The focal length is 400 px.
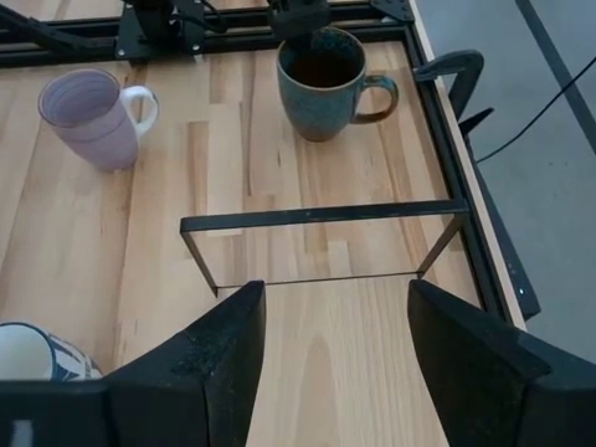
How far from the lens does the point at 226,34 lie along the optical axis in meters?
0.615

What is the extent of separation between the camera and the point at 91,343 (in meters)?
0.417

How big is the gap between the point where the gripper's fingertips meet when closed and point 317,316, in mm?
282

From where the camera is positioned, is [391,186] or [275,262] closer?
[275,262]

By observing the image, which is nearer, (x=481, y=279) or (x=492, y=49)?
(x=481, y=279)

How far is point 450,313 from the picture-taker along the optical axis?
0.273 feet

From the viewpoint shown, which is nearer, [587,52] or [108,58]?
[108,58]

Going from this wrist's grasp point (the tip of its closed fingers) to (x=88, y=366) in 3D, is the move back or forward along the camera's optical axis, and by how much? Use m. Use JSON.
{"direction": "forward", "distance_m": 0.253}

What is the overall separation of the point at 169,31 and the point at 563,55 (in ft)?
6.219

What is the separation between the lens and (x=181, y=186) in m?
0.502

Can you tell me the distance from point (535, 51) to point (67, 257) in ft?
6.780

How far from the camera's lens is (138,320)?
0.427 metres

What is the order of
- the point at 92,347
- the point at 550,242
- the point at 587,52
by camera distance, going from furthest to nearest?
the point at 587,52
the point at 550,242
the point at 92,347

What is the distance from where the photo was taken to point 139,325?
1.391 feet

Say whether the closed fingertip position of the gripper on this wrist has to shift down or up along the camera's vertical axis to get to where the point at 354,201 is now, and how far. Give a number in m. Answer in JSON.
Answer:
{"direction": "up", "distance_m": 0.045}

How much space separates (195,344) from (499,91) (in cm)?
192.0

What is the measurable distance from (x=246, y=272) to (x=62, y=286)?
203 millimetres

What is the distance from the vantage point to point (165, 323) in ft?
1.395

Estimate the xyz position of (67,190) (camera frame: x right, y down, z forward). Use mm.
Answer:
(-286, -41, 502)

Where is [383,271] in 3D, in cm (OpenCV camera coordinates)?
(9.5, 5.3, 44.9)

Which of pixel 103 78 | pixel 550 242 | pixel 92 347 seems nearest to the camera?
pixel 92 347

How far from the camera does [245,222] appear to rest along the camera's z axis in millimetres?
275

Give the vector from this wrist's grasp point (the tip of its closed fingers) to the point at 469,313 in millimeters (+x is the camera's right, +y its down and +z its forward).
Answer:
(24, 0, -26)

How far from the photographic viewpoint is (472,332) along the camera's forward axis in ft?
0.244

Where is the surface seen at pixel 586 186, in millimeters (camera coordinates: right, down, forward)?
(1058, -134, 1452)

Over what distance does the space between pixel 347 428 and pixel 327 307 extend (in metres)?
0.106

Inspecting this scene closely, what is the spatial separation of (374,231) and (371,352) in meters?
0.152
